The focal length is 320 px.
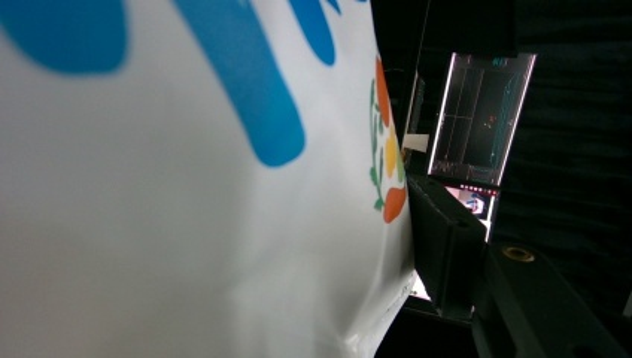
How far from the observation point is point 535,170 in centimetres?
197.1

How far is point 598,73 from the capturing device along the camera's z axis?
1812 millimetres

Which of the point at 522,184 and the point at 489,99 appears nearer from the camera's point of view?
the point at 489,99

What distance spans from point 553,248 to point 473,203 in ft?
2.883

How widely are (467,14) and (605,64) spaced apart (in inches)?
37.91

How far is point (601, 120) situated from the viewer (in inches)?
72.76

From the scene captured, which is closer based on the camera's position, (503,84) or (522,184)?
(503,84)

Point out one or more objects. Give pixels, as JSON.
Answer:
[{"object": "bag", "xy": [187, 194]}]

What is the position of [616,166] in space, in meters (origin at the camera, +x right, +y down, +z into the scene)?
(1.760, -0.079, 1.874)

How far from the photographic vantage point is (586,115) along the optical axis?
6.102 ft

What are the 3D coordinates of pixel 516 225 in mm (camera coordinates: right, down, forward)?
(1291, 295, 2056)

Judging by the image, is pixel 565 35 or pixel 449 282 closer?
pixel 449 282

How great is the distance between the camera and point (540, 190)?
6.518ft

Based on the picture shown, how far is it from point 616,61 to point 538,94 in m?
0.395

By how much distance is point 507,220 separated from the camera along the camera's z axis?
2.061 metres

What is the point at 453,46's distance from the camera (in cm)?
154.4

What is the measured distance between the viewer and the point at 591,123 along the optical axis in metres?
1.861

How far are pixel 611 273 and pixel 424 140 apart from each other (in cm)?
150.3
